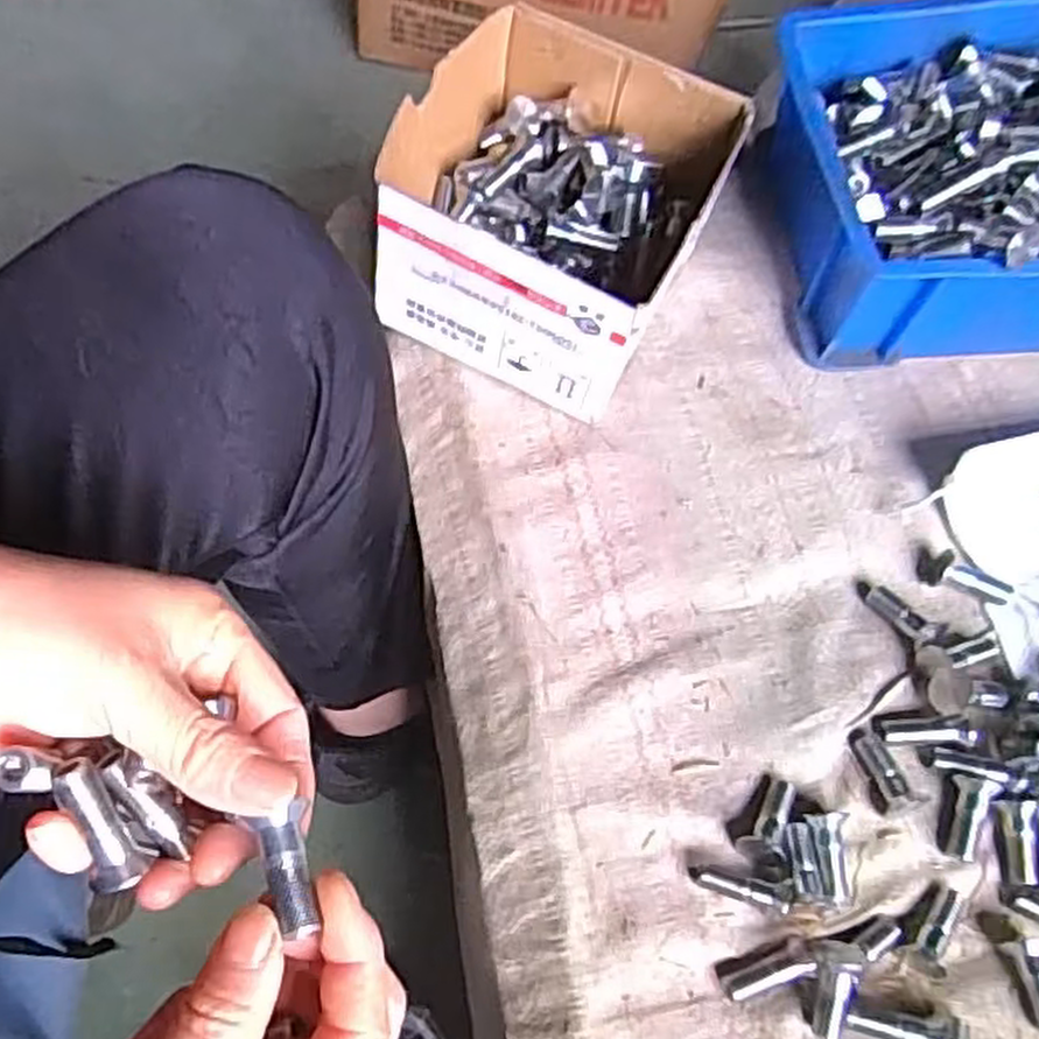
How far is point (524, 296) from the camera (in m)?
0.411
